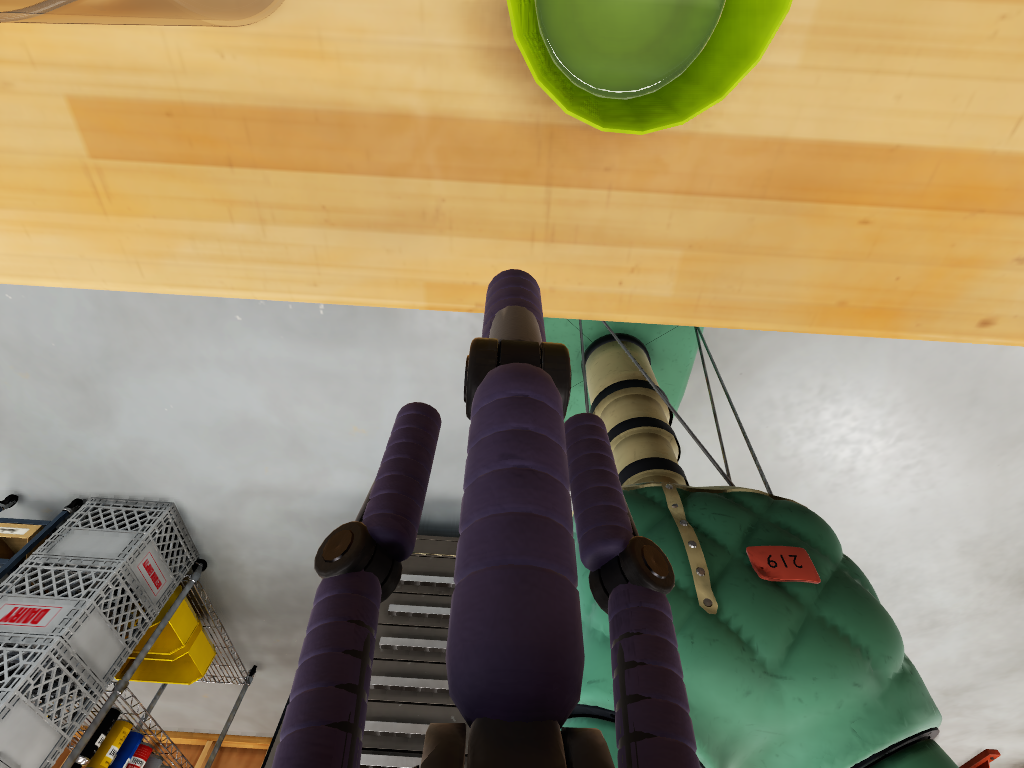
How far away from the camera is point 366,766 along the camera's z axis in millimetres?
1128

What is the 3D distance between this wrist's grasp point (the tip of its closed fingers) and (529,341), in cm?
5.6

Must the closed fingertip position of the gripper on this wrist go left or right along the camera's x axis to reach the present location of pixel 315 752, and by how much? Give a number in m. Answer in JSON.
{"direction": "left", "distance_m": 0.029}

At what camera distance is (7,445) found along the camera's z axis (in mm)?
1732

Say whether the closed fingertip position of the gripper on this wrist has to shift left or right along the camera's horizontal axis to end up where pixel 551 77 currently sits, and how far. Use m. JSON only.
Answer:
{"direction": "right", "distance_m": 0.021}

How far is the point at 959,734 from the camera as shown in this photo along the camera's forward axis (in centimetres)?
271.3

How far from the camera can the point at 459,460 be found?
169.2 centimetres

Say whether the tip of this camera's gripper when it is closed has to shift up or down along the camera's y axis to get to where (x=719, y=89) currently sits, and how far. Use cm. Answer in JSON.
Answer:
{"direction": "up", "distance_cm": 14.0}

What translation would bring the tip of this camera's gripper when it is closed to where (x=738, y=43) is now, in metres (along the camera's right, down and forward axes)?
(0.106, -0.163, 0.084)

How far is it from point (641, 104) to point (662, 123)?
1.36 inches

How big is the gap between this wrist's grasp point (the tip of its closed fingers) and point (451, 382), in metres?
1.393

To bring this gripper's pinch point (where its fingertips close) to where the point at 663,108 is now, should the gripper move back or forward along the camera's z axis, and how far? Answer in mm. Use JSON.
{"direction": "forward", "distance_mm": 99}

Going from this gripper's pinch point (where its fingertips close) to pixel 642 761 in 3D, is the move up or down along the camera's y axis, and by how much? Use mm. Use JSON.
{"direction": "down", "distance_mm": 56}

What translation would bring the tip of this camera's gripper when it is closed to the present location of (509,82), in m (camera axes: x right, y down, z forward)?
(0.001, -0.180, 0.139)

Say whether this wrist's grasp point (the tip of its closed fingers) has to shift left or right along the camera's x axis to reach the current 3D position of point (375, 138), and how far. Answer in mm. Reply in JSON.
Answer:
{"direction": "left", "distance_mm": 82}

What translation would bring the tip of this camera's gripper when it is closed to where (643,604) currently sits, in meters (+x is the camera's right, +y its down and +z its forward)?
(0.030, 0.040, -0.030)

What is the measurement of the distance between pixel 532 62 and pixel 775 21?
0.335 ft

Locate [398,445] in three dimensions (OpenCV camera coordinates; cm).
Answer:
(-3.1, 1.7, 12.8)

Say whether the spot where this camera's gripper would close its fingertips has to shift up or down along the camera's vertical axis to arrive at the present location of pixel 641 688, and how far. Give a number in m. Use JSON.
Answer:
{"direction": "down", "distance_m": 0.049}

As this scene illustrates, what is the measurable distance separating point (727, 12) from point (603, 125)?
87 millimetres
